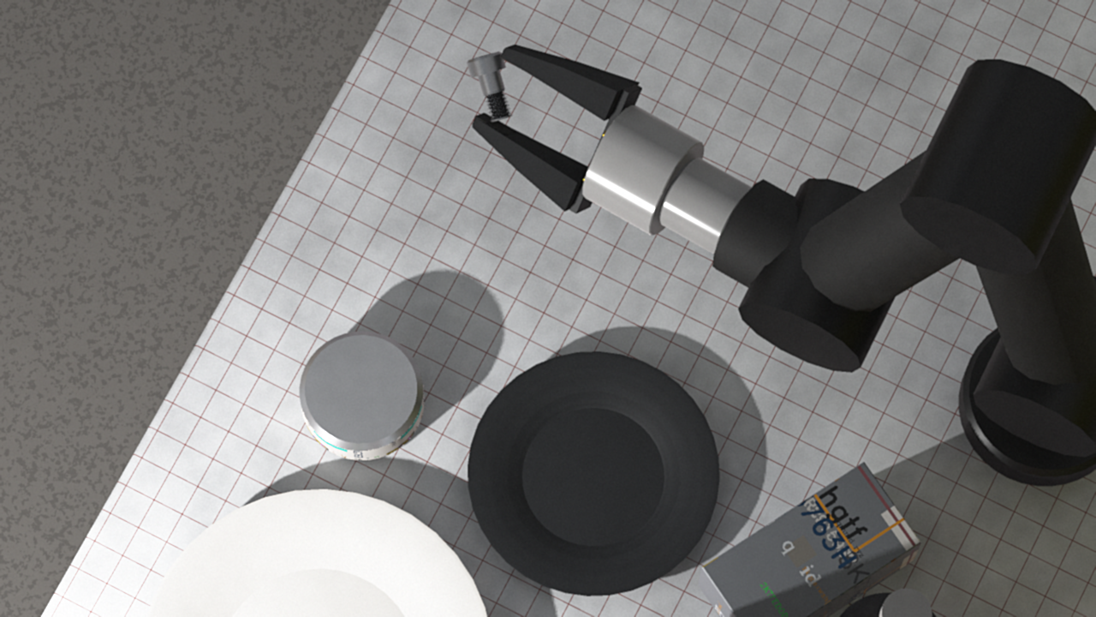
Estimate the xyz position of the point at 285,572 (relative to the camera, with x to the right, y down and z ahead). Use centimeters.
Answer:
(-17.9, 18.0, 247.8)

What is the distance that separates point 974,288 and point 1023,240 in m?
0.44

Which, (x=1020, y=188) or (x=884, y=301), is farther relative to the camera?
(x=884, y=301)

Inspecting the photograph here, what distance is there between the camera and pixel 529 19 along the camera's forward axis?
2.60m

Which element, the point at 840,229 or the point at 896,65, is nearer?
the point at 840,229

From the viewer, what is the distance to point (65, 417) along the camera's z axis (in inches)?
127.46

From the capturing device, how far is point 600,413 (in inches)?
98.87

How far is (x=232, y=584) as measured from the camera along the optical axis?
247.1 cm

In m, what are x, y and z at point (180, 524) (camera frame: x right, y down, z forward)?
(-0.252, 0.148, 2.492)

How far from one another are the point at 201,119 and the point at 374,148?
0.78m

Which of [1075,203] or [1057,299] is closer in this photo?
[1057,299]

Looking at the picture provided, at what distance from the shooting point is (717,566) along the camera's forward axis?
242.6cm

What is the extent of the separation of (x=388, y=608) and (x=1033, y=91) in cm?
62.4

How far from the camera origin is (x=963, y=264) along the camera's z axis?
2548mm

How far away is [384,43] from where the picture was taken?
259.5 cm

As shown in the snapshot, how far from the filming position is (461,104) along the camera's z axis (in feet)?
8.47

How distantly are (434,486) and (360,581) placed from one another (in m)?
0.08
